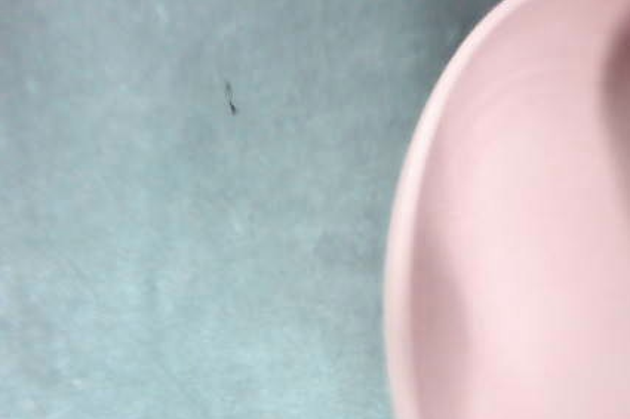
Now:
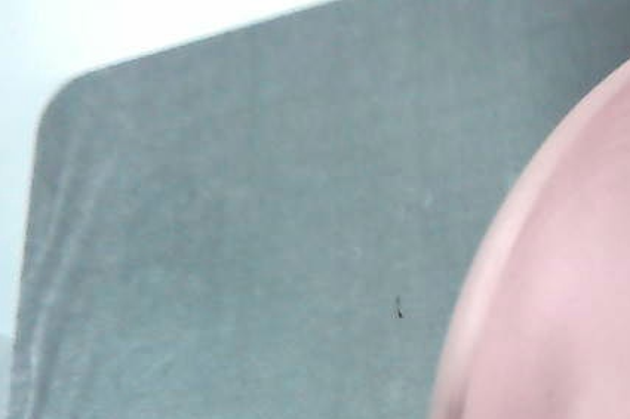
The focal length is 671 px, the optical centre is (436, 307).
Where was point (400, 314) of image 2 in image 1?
[234, 109]
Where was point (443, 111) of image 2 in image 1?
out of view
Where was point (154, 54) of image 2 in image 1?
out of view
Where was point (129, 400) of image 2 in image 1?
out of view
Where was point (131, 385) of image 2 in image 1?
out of view
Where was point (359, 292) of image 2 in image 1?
[171, 77]
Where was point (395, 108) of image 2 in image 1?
out of view
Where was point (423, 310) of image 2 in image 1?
[264, 100]
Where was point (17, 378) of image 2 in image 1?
out of view
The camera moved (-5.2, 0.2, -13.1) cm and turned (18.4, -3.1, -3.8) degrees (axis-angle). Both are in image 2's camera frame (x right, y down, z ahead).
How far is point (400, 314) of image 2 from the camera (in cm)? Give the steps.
In image 1: (234, 109)
Lens distortion: small
Without the rotation = (234, 109) rotated by (-18.4, 3.1, 3.8) degrees = (287, 320)
Shift in x = 287 - 400 = -113 px
Pixels from centre = 287 - 436 = -149 px
Depth = (focal length * move right - pixels from centre * move ahead) / shift = (671 * (-5.2) - (-149) * (-13.1)) / (-113) = (-3489.2 - 1951.9) / (-113) = -5441.1 / (-113) = 48.2 cm
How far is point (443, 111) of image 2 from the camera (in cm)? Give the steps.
In image 1: out of view, so can't triangulate
Estimated depth ~ 51.1 cm
